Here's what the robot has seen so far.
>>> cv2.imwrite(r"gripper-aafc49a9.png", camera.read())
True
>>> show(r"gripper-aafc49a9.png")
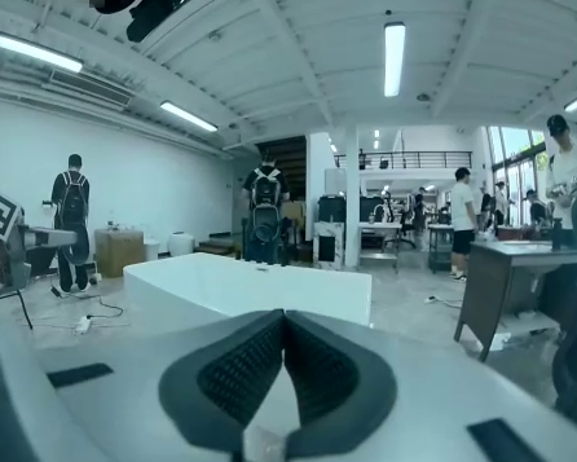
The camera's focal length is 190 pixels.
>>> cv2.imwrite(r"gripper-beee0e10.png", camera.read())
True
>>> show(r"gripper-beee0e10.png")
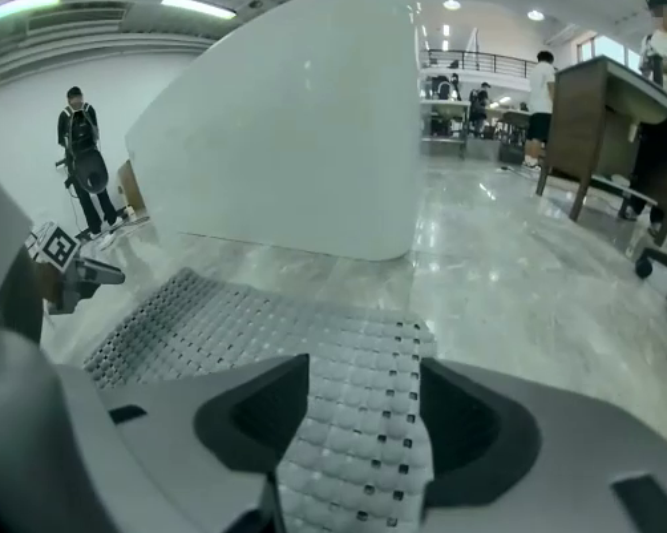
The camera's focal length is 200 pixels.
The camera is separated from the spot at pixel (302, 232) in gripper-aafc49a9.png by 4.21 meters.
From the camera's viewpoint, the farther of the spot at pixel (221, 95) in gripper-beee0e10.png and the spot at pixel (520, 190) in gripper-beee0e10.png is the spot at pixel (520, 190) in gripper-beee0e10.png.
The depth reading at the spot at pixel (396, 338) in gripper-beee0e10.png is 0.29 meters.
